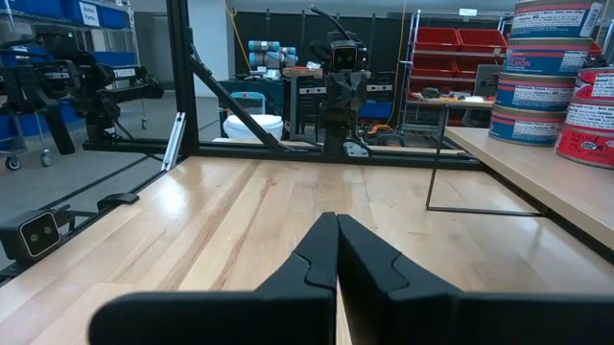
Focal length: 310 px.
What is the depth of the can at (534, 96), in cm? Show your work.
Actual size ≈ 3.9 cm
Opposite edges: (534, 109), (536, 76)
Size in pixels = √((536 - 534)² + (109 - 76)²) = 33 px
Depth = focal length · actual size / size in pixels = 310 · 3.9 / 33 = 36.6 cm
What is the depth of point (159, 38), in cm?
468.6
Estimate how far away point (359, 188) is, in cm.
62.3
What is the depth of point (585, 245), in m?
0.45
